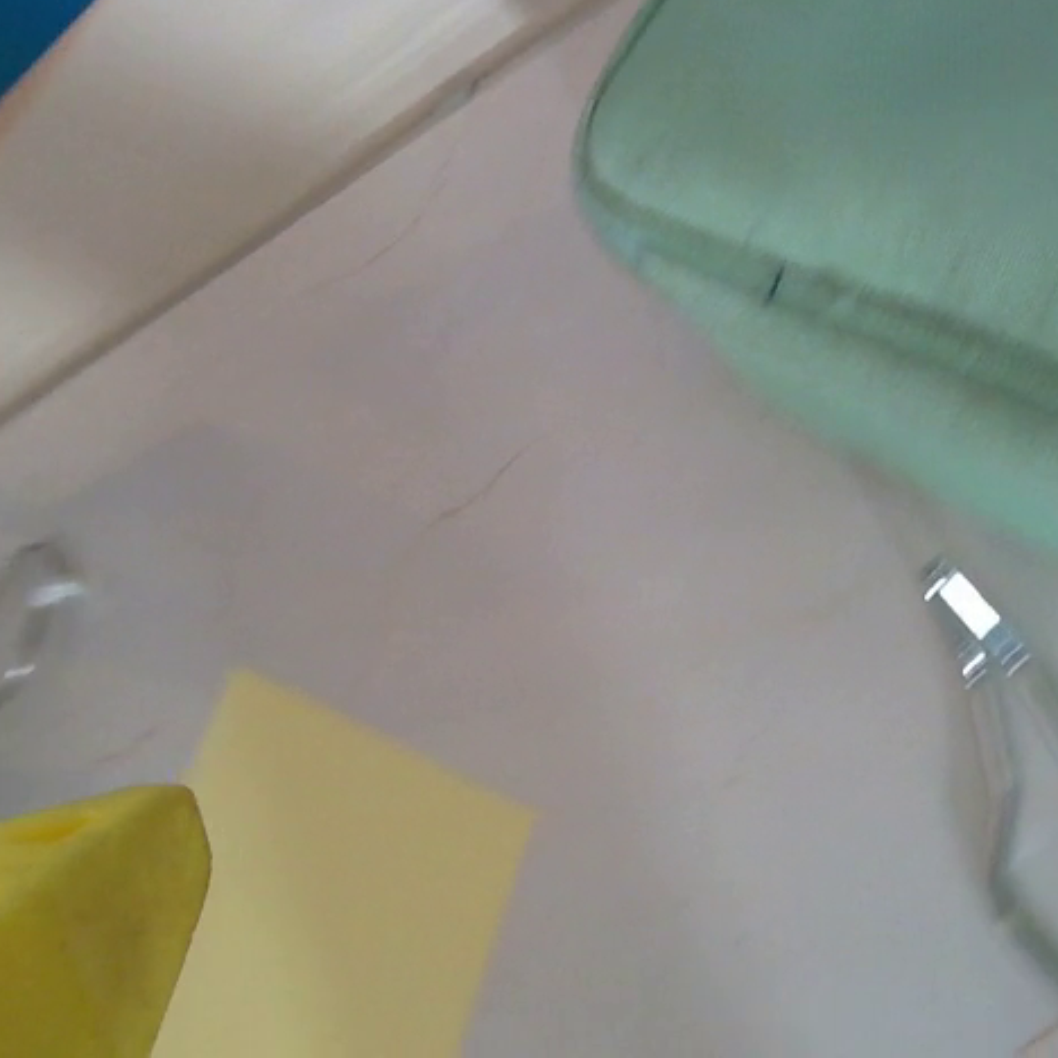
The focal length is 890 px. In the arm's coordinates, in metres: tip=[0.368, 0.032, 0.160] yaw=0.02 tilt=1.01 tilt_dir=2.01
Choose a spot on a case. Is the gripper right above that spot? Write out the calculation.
Case: pixel (1000, 245)
Where the gripper would land: (982, 876)
Error right in the image ≈ 0.041 m
Error up in the image ≈ 0.096 m
Image right, in the arm's axes = (cos(yaw), sin(yaw)) = (cos(0.02), sin(0.02)) = (1.000, 0.020)
Image up, in the arm's axes = (-sin(yaw), cos(yaw)) = (-0.020, 1.000)
Move = error right × image right + error up × image up = 0.041 × (1.000, 0.020) + 0.096 × (-0.020, 1.000) = (0.039, 0.097) m
Target = tip + move = (0.368, 0.032) + (0.039, 0.097) = (0.407, 0.129) m
Distance to move = √(0.039² + 0.097²) = 0.105 m
Lined up (within 0.02 m)? 0.105 ≥ 0.02, so no
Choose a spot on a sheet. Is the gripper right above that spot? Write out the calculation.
Sheet: pixel (344, 878)
Where the gripper would land: (982, 876)
Error right in the image ≈ -0.226 m
Error up in the image ≈ 0.003 m
Image right, in the arm's axes = (cos(yaw), sin(yaw)) = (cos(0.02), sin(0.02)) = (1.000, 0.020)
Image up, in the arm's axes = (-sin(yaw), cos(yaw)) = (-0.020, 1.000)
Move = error right × image right + error up × image up = -0.226 × (1.000, 0.020) + 0.003 × (-0.020, 1.000) = (-0.226, -0.002) m
Target = tip + move = (0.368, 0.032) + (-0.226, -0.002) = (0.142, 0.030) m
Distance to move = √((-0.226)² + (-0.002)²) = 0.226 m
Lined up (within 0.02 m)? 0.226 ≥ 0.02, so no
